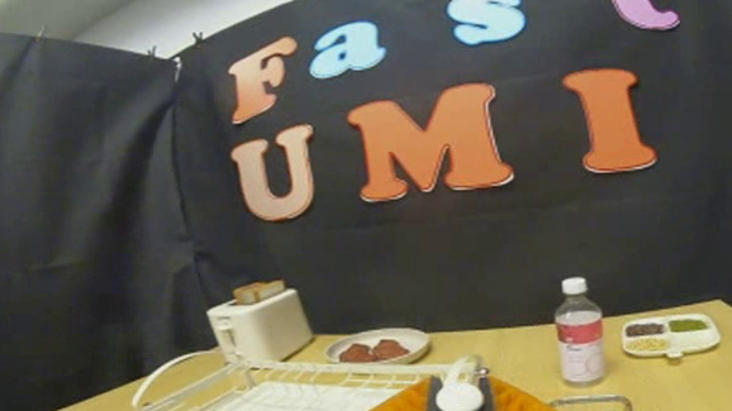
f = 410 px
1. Calculate the distance from the white toaster at column 261, row 320 to the spot at column 364, row 9. (in cm) Use a full sentence.
The distance from the white toaster at column 261, row 320 to the spot at column 364, row 9 is 82.5 cm.
2. Is the camera more than 30 cm away from the white divided dish at column 670, row 334? (yes/no)
Yes.
3. Could you check if the white toaster at column 261, row 320 is closer to the camera than 50 cm? (yes/no)
No.
4. Estimate the camera's range to the spot at column 647, row 326. (in cm) Use a full sentence.
The depth at the spot at column 647, row 326 is 53.9 cm.
5. How far away does the spot at column 169, row 347 sit from the point where this was shot, in cm? Use a full sentence.
Seen from the camera, the spot at column 169, row 347 lies at a depth of 109.5 cm.
6. How far does the camera sit from the spot at column 422, row 135, in cm? Use a full sentence.
The distance between the camera and the spot at column 422, row 135 comes out to 85.5 cm.
